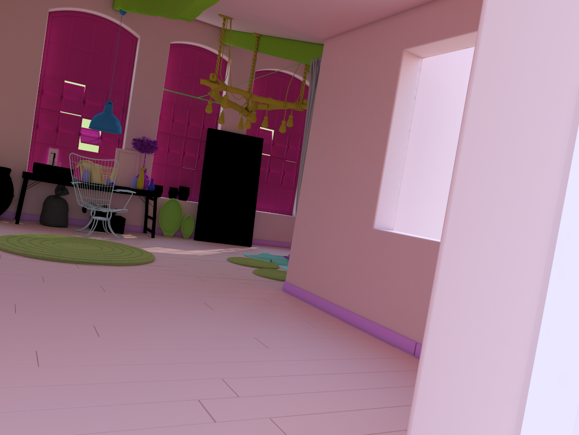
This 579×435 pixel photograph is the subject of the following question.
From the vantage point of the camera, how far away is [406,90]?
4623 millimetres

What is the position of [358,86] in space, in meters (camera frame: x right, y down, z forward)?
(0.70, -1.38, 5.07)

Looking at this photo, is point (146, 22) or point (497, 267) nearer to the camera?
point (497, 267)

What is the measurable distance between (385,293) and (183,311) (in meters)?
1.74

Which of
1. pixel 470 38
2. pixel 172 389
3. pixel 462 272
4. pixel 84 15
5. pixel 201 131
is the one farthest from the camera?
pixel 201 131

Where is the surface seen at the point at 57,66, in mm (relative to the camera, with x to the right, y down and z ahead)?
(-4001, -2697, 8642)

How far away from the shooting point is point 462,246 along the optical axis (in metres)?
0.95

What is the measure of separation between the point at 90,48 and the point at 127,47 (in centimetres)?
64

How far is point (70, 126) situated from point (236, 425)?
312 inches

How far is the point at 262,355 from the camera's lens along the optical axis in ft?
11.1

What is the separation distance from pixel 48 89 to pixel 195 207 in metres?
3.29

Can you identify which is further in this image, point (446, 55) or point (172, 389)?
point (446, 55)

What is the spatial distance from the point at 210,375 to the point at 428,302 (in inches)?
74.4

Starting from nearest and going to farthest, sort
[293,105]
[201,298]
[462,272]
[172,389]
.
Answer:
[462,272] < [172,389] < [201,298] < [293,105]

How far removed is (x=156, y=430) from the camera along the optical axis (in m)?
2.15

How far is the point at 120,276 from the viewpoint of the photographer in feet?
17.0

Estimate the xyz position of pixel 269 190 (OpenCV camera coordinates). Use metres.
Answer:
(-0.43, -0.71, 10.93)

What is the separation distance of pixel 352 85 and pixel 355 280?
6.58ft

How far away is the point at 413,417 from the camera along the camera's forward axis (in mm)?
1009

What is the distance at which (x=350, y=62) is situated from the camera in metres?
5.25

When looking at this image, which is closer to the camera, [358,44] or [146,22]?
[358,44]

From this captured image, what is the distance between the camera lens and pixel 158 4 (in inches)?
226

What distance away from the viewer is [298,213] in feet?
19.0
